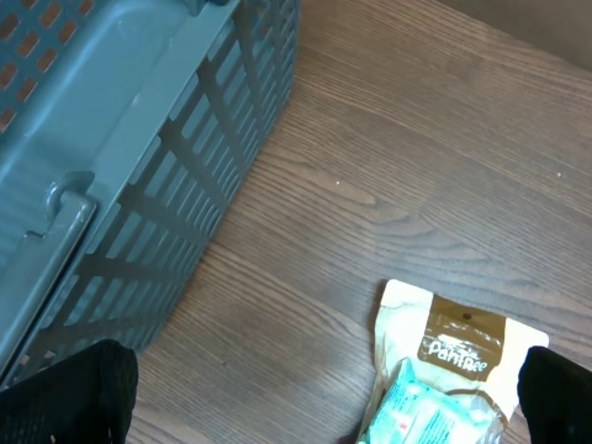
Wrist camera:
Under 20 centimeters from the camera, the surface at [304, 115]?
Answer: no
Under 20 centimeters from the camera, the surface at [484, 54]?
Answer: no
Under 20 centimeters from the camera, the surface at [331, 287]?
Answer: no
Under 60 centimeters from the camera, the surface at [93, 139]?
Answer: yes
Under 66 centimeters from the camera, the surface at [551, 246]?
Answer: yes
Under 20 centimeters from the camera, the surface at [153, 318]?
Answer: no
